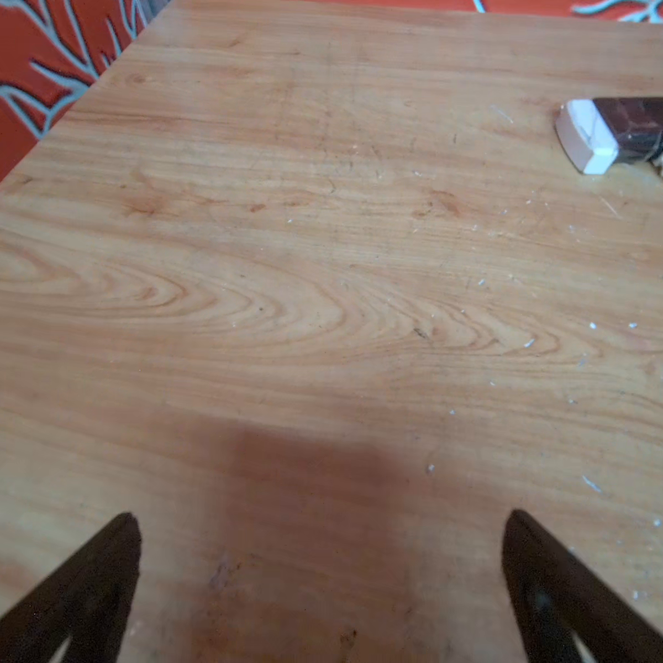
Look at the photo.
(1) my fingertips and the half-raised white plastic slot cover at <582, 130>: how far apart?
A: 12.0 cm B: 5.5 cm C: 26.3 cm
Solution: C
